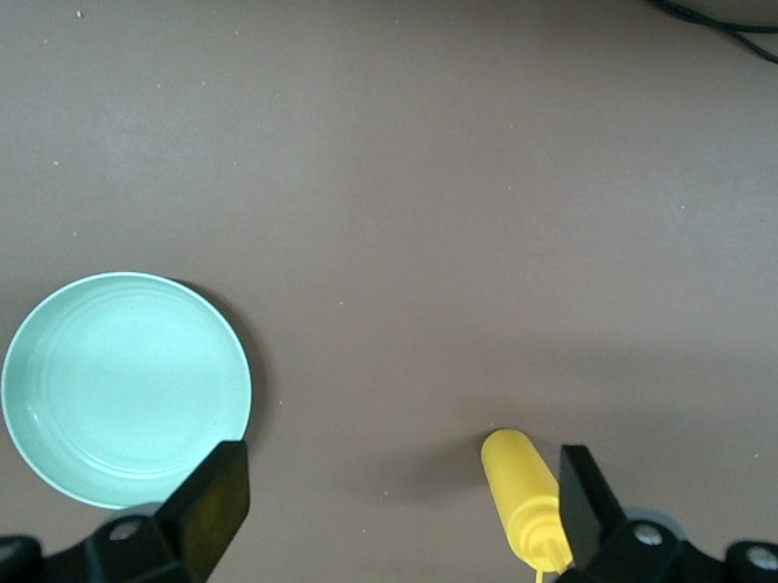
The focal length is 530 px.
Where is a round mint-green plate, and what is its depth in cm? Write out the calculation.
Position in the image: (127, 377)
Edges: (28, 461), (215, 310)
Size in pixels = sqrt((215 - 28)^2 + (461 - 310)^2) = 240 px
Actual size: about 19.6 cm
Depth = focal length * actual size / size in pixels = 530 * 19.6 / 240 = 43.3 cm
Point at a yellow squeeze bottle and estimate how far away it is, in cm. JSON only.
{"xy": [524, 486], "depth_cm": 37.2}
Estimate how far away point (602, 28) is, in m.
0.47
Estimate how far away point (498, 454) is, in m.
0.44
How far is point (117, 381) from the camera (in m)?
0.45
